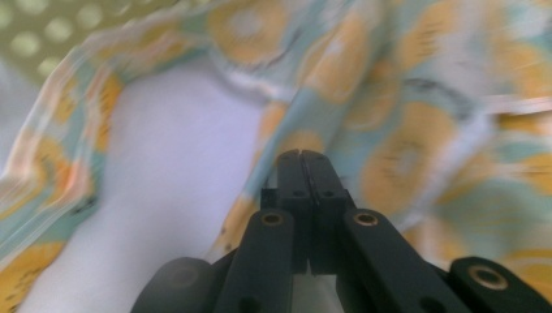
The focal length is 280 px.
camera to the point at [141, 197] longer than camera to the point at [211, 67]? Write 1 for yes and 0 for no. 0
Along the viewing direction, how far away is the point at [275, 95] (centimeters)? Roughly is fine. Write numbers in words. fourteen centimetres
At what distance from the camera does the point at [233, 294] appear (centimeters)? Roughly is fine. Write numbers in words. five centimetres
What's the straight distance from the point at [303, 206] over to the point at [233, 294] (centimeters)? Roughly is fine. Write numbers in words. three centimetres
Compute the depth of the point at [303, 206] in camera coordinates. Answer in centimeters. Roughly is fine. Write numbers in words. eight centimetres
Compute the depth of the point at [297, 28] in camera coordinates. Answer in centimeters. Roughly is fine. Write numbers in words. fifteen centimetres
Straight-line distance, the point at [141, 197] to the point at [297, 28] (centimeters)? Roughly is fine. Write numbers in words. twelve centimetres
